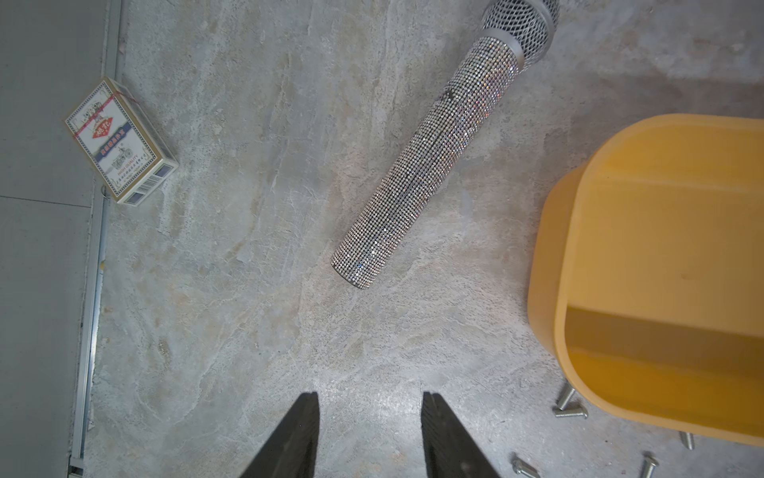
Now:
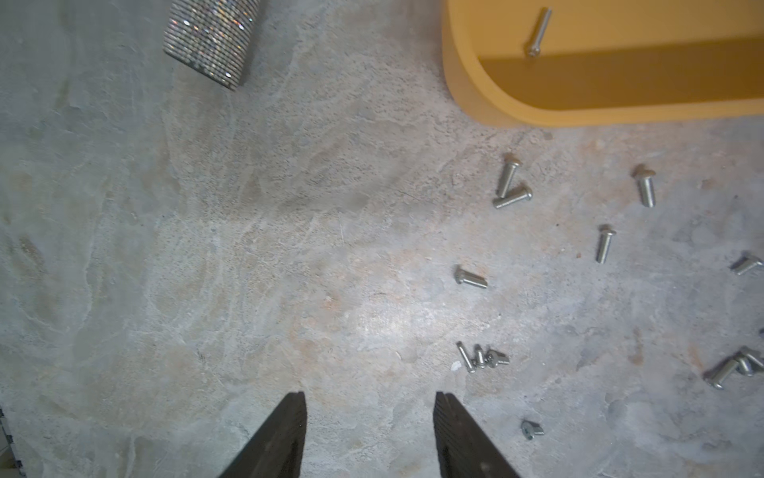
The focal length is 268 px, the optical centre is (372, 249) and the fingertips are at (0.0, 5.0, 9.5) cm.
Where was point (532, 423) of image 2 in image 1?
out of view
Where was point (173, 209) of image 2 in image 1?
[288, 348]
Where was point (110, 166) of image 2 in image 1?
[250, 305]
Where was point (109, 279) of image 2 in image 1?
[218, 388]
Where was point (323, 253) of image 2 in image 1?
[401, 413]
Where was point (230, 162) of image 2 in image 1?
[344, 325]
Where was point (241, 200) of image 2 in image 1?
[345, 355]
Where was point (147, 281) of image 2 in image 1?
[248, 397]
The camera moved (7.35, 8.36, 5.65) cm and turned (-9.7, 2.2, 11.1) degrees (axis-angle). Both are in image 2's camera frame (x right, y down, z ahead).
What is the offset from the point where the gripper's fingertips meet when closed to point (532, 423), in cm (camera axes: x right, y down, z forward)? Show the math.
Match in image 1: out of view, so can't triangulate
Depth ≈ 21.9 cm
Right of the camera ≈ 13.2 cm
Down from the camera ≈ 13.3 cm
From the fingertips = (right, down, depth) - fingertips = (13.2, 13.3, 21.9) - (0.0, 5.0, 9.5) = (13.2, 8.3, 12.4) cm
Between the fingers? no
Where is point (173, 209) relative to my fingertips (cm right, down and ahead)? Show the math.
Match in image 1: (288, 348)
Lens distortion: small
With the camera's turn undone = (288, 348) rotated by (9.7, -2.2, -11.1) degrees = (297, 315)
Shift in x = 297 - 173 = 124 px
Pixels from centre = 297 - 372 = -75 px
Depth = (focal length * move right - pixels from centre * move ahead) / shift = (268 * 7.35 - (-75) * 5.65) / 124 = (1969.8 - (-423.75)) / 124 = 2393.55 / 124 = 19.3 cm
Right of the camera = (x - centre x) * depth / focal length = (173 - 372) * 19.3 / 268 = -14.3 cm
Down from the camera = (y - centre y) * depth / focal length = (209 - 249) * 19.3 / 268 = -2.9 cm
From the fingertips = (right, down, depth) - fingertips = (-14.3, -2.9, 19.3) - (0.0, 5.0, 9.5) = (-14.3, -7.9, 9.8) cm
Between the fingers? no
